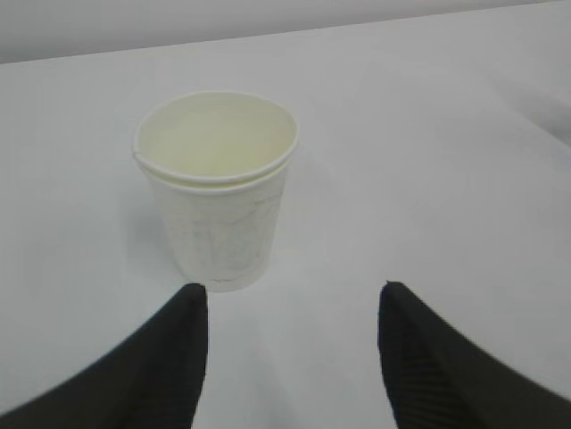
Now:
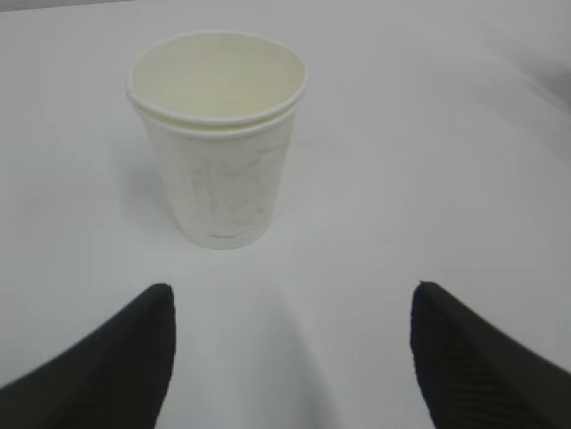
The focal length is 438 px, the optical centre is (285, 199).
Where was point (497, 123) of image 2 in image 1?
[482, 162]
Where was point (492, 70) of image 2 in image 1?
[477, 110]
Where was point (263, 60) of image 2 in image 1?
[258, 116]
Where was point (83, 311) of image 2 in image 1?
[89, 357]
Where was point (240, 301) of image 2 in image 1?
[239, 344]
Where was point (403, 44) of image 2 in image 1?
[391, 86]
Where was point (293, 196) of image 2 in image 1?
[289, 238]
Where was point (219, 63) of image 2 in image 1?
[217, 119]
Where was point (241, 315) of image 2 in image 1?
[240, 357]
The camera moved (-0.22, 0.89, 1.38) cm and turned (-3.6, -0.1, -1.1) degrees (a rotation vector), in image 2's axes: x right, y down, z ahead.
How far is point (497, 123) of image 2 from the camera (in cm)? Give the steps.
In image 1: (482, 162)
Lens distortion: small
Corrected for the turn = (482, 162) rotated by (3.6, 0.1, 1.1) degrees = (485, 138)
Shift in y = 138 - 123 = 15 px
Pixels from centre = 138 - 199 = -61 px
Depth = (focal length * move down - pixels from centre * move ahead) / shift = (438 * 0.89 - (-61) * 1.38) / 15 = (389.82 - (-84.18)) / 15 = 474 / 15 = 31.6 cm
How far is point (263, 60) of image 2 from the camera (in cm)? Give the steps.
In image 1: (258, 116)
Lens distortion: small
Corrected for the turn = (258, 116) rotated by (3.6, 0.1, 1.1) degrees = (260, 87)
Shift in y = 87 - 60 = 27 px
Pixels from centre = 87 - 199 = -112 px
Depth = (focal length * move down - pixels from centre * move ahead) / shift = (438 * 0.89 - (-112) * 1.38) / 27 = (389.82 - (-154.56)) / 27 = 544.38 / 27 = 20.2 cm
